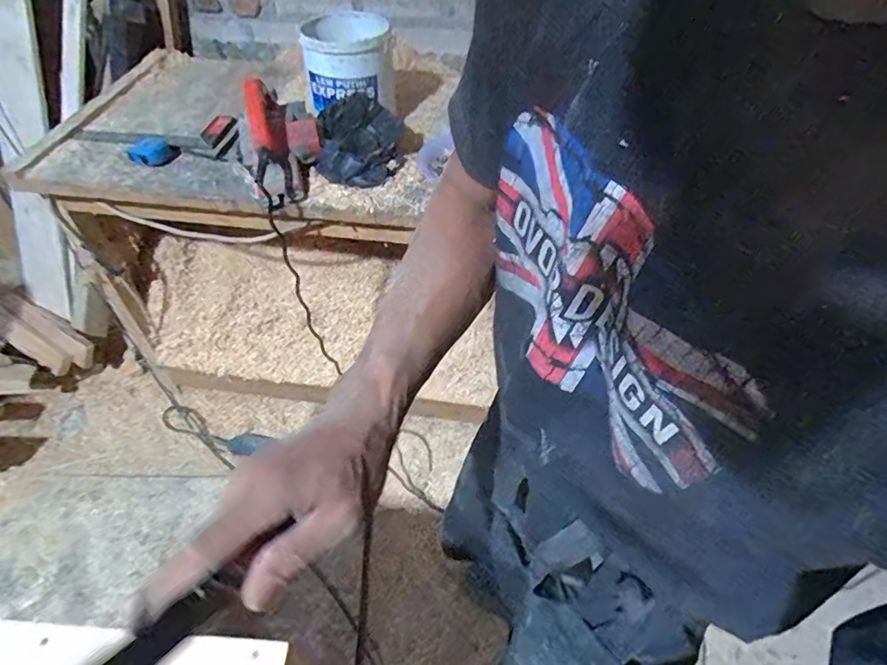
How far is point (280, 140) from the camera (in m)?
0.847
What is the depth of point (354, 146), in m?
0.922
